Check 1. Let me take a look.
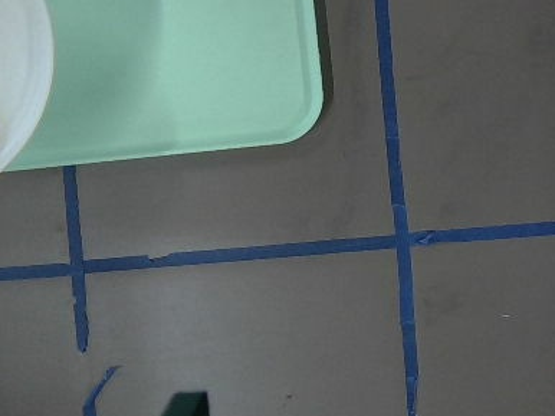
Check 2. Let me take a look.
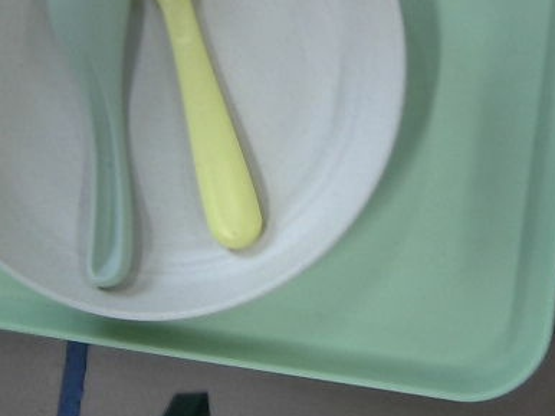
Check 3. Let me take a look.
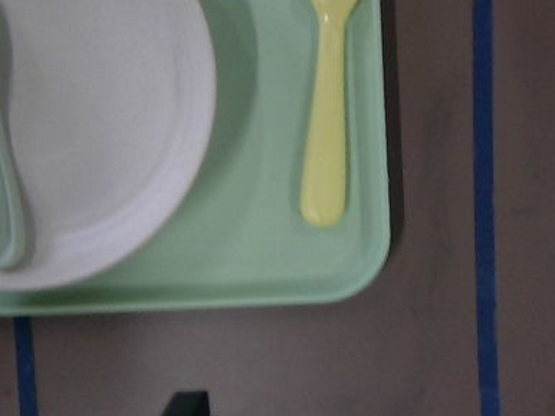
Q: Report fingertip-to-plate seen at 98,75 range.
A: That's about 24.8 cm.
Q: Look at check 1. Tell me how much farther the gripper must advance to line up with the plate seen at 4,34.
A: It's 33.2 cm.
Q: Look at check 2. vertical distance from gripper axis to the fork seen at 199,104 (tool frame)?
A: Target offset 7.0 cm up.
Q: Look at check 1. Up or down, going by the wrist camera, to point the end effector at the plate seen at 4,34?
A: Go up to aim at the plate seen at 4,34.
